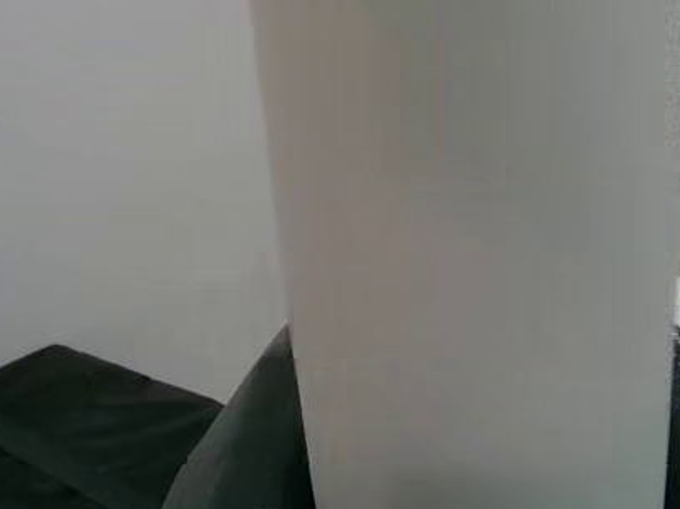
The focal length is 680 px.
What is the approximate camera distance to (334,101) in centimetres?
5.6

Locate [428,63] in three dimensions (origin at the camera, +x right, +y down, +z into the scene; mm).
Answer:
(7, -15, 52)

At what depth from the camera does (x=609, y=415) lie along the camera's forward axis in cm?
5.6

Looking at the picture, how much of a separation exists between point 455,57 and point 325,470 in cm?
3.8

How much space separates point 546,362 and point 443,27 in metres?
0.028

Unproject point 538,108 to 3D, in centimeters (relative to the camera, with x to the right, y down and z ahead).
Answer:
(1.6, -1.2, 5.2)

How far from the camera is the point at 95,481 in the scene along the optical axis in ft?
1.498

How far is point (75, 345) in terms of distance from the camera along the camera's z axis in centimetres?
65.8

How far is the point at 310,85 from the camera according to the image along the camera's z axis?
0.187ft

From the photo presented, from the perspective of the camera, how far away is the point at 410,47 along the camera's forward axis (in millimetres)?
52

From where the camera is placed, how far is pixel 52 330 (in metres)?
0.630

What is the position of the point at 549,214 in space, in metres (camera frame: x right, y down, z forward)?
(0.017, -0.003, 0.055)

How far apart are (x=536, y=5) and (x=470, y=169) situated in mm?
14

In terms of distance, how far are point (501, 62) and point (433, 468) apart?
3.4cm

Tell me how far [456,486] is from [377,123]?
0.102 feet

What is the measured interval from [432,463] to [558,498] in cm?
1.1

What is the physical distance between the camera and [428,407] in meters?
0.056

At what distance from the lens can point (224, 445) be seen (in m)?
0.067
